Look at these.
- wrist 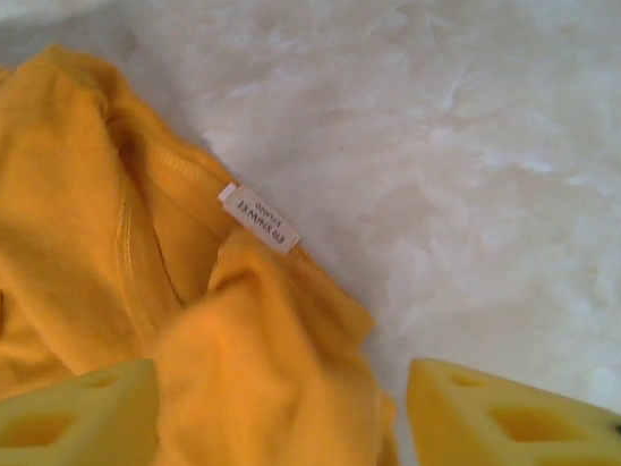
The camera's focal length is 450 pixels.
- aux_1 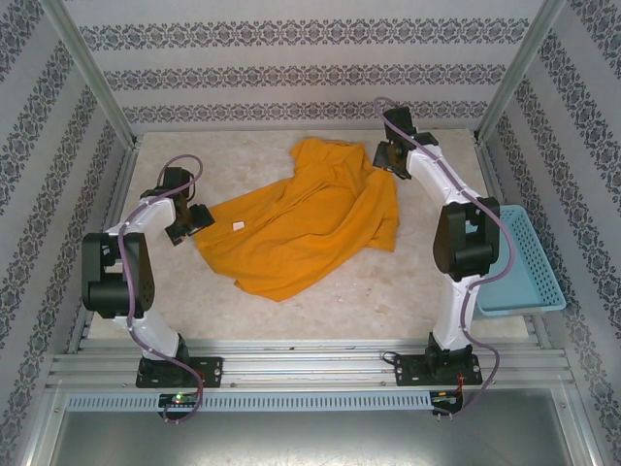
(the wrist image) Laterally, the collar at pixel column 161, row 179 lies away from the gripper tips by 6.0cm to the left.
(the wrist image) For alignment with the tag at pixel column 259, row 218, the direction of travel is left.
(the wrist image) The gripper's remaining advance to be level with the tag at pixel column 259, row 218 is 13.5cm.
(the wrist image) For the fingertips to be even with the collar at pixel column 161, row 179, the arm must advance 14.2cm.
